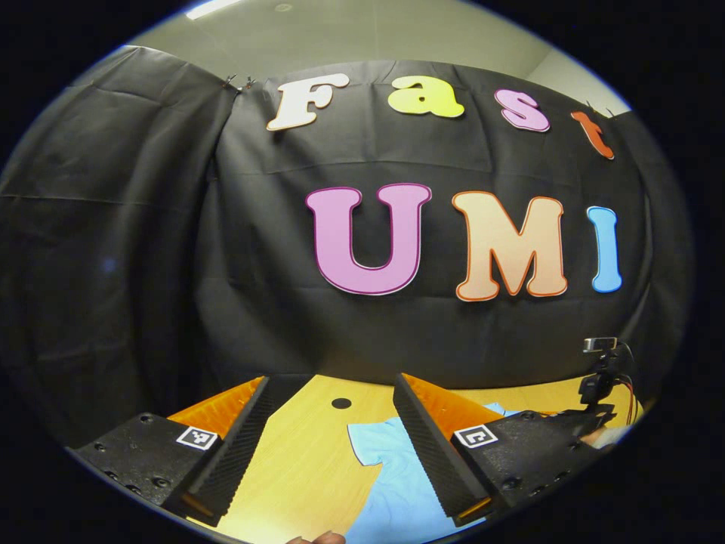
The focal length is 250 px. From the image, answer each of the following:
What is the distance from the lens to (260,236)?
65.3 centimetres

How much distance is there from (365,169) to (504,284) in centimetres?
49.5

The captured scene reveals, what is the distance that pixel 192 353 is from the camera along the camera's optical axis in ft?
2.114

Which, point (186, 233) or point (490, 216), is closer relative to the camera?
point (490, 216)

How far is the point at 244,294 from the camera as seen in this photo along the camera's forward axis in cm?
68.2

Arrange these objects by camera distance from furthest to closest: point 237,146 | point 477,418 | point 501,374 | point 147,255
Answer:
point 237,146 → point 501,374 → point 147,255 → point 477,418

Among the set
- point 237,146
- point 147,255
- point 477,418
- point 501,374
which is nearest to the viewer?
point 477,418

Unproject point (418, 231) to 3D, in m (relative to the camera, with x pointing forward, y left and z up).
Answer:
(0.569, -0.136, 0.111)

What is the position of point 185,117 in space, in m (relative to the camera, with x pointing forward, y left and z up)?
(0.493, 0.586, 0.621)

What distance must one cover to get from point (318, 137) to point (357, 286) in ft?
1.715

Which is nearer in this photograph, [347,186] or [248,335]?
[347,186]

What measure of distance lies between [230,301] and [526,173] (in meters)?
0.995

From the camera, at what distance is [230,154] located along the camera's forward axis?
65.2cm

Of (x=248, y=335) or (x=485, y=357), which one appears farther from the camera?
(x=248, y=335)

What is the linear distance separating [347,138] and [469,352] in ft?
2.492

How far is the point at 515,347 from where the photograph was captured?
1.780ft

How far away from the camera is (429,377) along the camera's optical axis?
60.5 cm

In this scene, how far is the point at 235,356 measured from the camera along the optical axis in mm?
694

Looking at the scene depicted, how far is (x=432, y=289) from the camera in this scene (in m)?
0.578

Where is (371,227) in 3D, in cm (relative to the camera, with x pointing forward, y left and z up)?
(60.0, -2.5, 12.9)

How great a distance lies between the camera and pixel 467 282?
55.8cm

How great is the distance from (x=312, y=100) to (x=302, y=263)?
2.197 ft

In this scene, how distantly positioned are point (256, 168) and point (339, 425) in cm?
86.0
